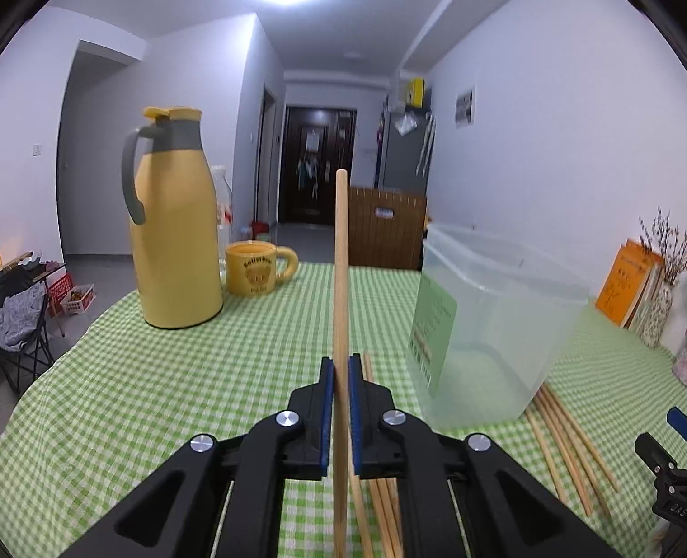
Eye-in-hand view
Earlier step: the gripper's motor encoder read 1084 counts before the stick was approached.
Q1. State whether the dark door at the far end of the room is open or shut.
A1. It looks shut.

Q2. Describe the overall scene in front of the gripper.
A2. A black gripper is over a table with a green and white checked cloth, with a thin wooden stick standing upright in front of it. On the table are a yellow jug, a yellow mug, a translucent plastic container and several more wooden sticks lying down. Behind the table is a white-walled room with a dark door at the far end.

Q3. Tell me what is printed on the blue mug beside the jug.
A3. The mug beside the jug is yellow, not blue, and it has dark lettering and a design on it.

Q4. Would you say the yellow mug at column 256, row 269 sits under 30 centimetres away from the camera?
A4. No.

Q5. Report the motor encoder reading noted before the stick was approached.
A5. The motor encoder read 1084 counts.

